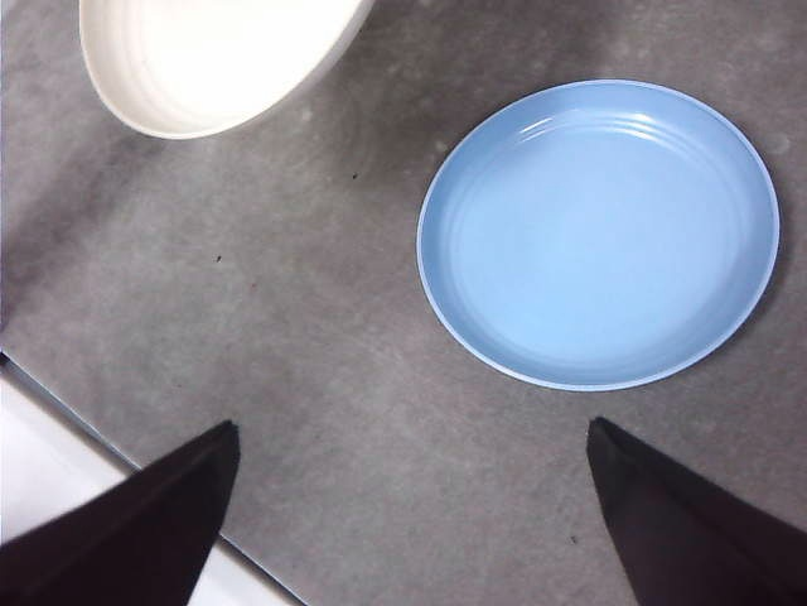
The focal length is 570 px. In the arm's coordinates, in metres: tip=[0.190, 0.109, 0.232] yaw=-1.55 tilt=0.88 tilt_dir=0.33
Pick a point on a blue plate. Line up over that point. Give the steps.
Blue plate: pixel (598, 230)
Where the gripper would land: (548, 524)
Error right in the image ≈ 0.046 m
Error up in the image ≈ 0.164 m
Image right, in the arm's axes = (cos(yaw), sin(yaw)) = (cos(-1.55), sin(-1.55)) = (0.021, -1.000)
Image up, in the arm's axes = (-sin(yaw), cos(yaw)) = (1.000, 0.021)
Move = error right × image right + error up × image up = 0.046 × (0.021, -1.000) + 0.164 × (1.000, 0.021) = (0.165, -0.043) m
Goal = tip + move = (0.190, 0.109) + (0.165, -0.043) = (0.355, 0.066) m
Length of the move = √(0.165² + (-0.043)²) = 0.171 m
Already lined up (within 0.02 m)? 0.171 ≥ 0.02, so no
